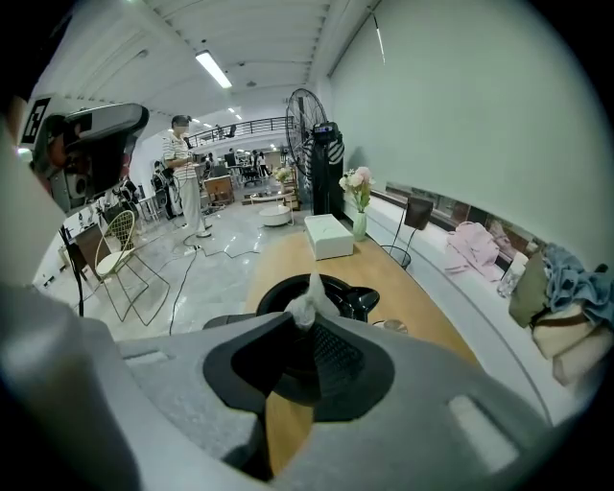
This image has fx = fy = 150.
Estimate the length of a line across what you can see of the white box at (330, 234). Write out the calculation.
Physical span ≈ 15.1 cm
Endpoints: (308, 238), (349, 232)
Span in pixels = sqrt((349 - 308)^2 + (238 - 232)^2) = 41 px
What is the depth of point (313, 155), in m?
1.59
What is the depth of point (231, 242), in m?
1.77
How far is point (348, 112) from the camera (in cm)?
164.5
